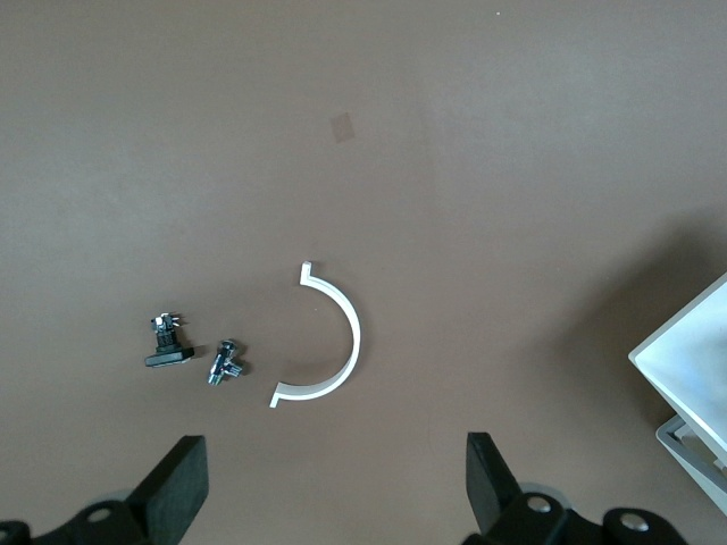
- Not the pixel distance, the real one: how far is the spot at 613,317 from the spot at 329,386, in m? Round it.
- 0.37 m
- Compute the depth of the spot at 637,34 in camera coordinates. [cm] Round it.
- 49 cm
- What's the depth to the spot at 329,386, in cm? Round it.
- 57 cm
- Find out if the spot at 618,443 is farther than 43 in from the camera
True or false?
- false
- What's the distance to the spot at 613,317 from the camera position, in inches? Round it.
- 22 in
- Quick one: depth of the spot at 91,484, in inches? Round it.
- 24 in
